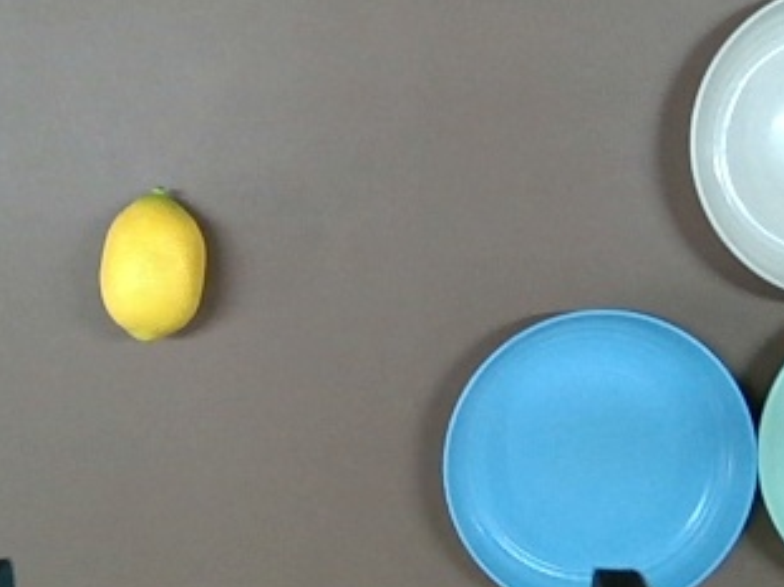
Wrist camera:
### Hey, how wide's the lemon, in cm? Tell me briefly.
Probably around 6 centimetres.

